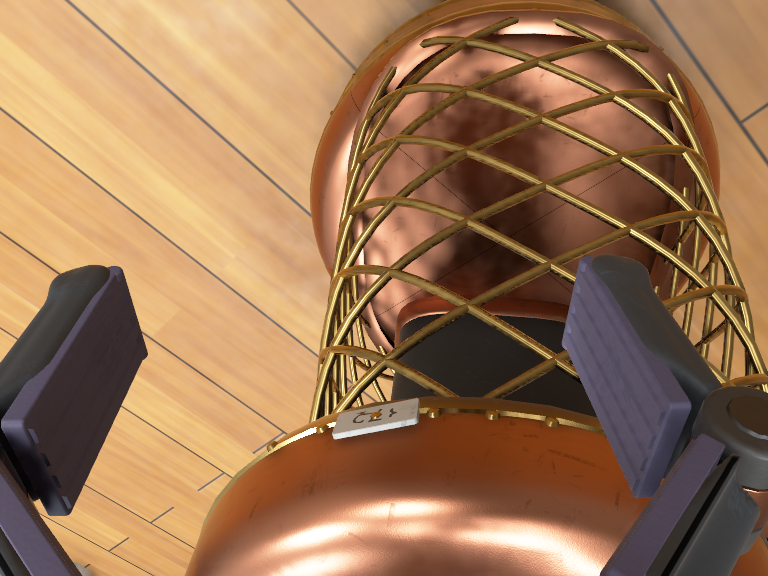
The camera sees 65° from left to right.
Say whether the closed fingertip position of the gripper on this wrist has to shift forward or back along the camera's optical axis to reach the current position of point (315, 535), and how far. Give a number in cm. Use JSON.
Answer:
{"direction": "forward", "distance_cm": 14.4}

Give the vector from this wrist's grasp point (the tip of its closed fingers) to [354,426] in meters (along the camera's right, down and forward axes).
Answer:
(-0.008, 0.066, 0.167)

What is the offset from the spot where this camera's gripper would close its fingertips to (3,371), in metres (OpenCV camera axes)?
(-0.057, 0.010, -0.035)

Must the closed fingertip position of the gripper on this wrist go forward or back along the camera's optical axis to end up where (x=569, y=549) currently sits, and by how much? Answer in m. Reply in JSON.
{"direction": "forward", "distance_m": 0.125}

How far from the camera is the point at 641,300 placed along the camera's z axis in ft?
0.38

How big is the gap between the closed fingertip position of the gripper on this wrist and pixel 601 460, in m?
0.20

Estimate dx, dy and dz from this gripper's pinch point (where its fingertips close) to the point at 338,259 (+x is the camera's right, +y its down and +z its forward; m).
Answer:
(-0.039, -0.032, 0.475)

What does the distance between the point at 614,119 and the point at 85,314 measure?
0.71 metres

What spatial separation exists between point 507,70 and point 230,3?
1.571ft

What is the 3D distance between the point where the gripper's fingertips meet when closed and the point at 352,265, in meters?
0.42

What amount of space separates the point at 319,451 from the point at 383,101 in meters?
0.47

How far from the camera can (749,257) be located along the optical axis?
101.9cm

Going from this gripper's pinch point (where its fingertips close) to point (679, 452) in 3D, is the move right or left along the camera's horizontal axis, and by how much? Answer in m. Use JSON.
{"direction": "right", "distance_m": 0.058}

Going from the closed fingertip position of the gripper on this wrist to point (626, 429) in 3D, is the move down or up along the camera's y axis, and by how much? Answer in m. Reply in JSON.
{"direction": "down", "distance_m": 0.022}

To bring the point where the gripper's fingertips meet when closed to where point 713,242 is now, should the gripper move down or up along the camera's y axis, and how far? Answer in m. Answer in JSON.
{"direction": "up", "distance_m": 0.043}

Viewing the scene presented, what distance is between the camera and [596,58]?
68.3 cm

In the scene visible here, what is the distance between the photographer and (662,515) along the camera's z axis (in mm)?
79

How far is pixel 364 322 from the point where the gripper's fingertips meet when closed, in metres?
0.77

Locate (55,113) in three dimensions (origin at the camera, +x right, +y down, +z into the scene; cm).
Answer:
(-54.4, -28.9, 100.6)

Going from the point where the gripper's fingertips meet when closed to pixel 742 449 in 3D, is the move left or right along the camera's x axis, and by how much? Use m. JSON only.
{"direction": "right", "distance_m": 0.058}
